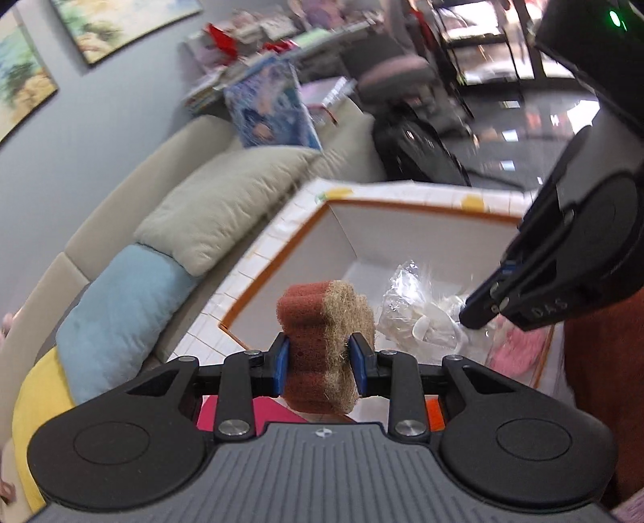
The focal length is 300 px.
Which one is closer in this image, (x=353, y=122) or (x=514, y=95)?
(x=353, y=122)

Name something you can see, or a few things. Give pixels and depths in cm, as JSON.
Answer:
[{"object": "dark bag", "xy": [419, 149], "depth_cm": 87.3}, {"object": "pink-seated chair", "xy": [395, 72], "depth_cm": 121.3}, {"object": "cluttered desk", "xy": [276, 36], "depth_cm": 135.1}]

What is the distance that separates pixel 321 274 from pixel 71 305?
1.062 meters

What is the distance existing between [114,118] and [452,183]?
153.2cm

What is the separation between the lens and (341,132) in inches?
36.09

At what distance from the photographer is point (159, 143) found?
1268 mm

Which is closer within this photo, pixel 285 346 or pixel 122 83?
pixel 285 346

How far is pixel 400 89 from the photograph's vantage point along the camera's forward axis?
1.274 meters

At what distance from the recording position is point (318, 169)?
84.2 centimetres

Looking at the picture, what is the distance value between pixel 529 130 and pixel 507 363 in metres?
1.540

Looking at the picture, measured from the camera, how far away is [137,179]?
1091 millimetres

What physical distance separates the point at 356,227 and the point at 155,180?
112.6 cm

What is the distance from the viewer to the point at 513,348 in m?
0.225

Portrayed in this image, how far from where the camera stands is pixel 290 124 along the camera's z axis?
82.7 cm

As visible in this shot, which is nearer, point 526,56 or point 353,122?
point 353,122

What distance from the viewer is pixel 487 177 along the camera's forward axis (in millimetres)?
1070

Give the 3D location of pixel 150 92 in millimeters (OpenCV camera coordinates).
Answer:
(-898, -919, 1168)

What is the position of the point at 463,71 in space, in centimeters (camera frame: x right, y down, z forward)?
(93.6, -132.3, 153.1)
